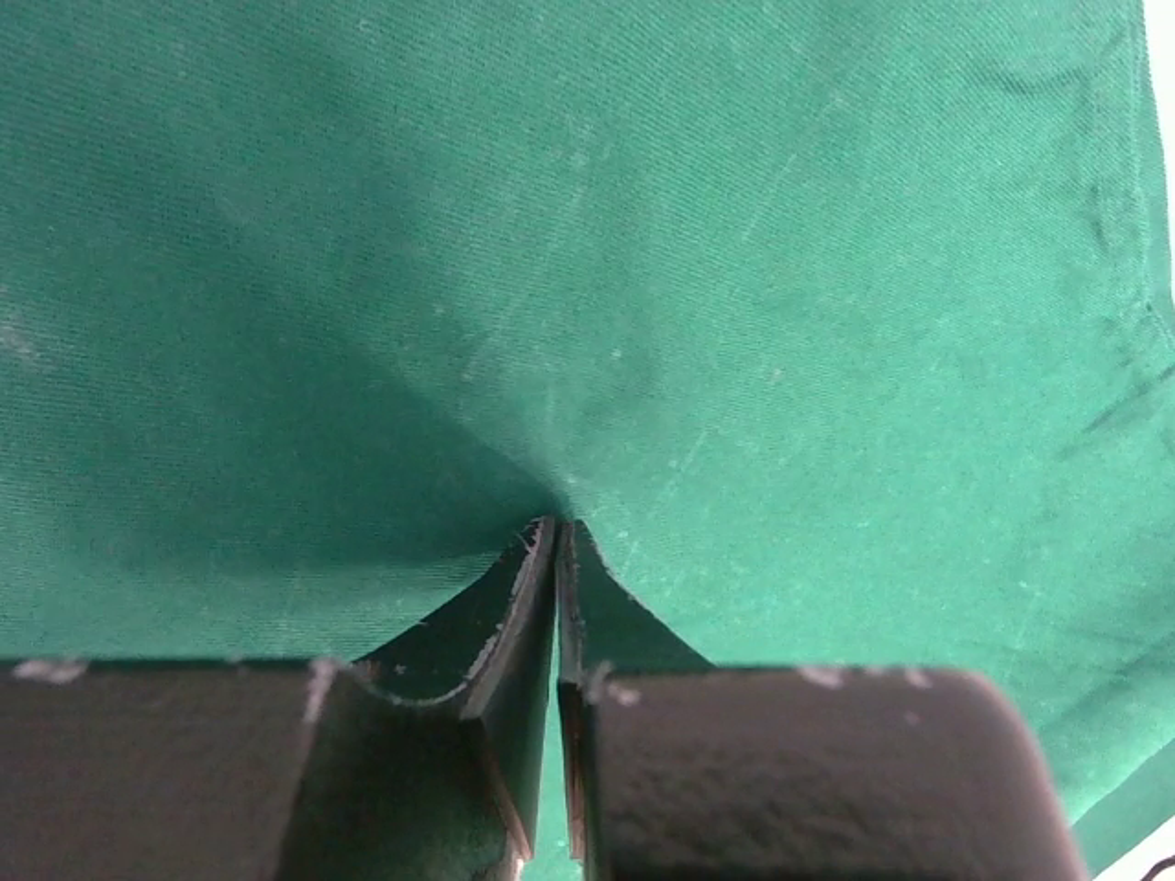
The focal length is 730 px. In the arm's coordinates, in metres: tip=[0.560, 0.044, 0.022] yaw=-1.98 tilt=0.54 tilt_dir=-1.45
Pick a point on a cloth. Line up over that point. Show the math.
Cloth: pixel (784, 292)
Spot straight below the gripper: (550, 517)
Error right in the picture ≈ 0.053 m
Error up in the picture ≈ 0.041 m
Picture right, in the arm's axes = (cos(yaw), sin(yaw)) = (cos(-1.98), sin(-1.98)) = (-0.398, -0.917)
Picture up, in the arm's axes = (-sin(yaw), cos(yaw)) = (0.917, -0.398)
Move = error right * picture right + error up * picture up = 0.053 * (-0.398, -0.917) + 0.041 * (0.917, -0.398) = (0.017, -0.065) m
New position = tip + move = (0.560, 0.044) + (0.017, -0.065) = (0.577, -0.021) m
Length of the move = sqrt(0.017^2 + (-0.065)^2) = 0.067 m
Lined up already (within 0.02 m)? 0.067 >= 0.02, so no
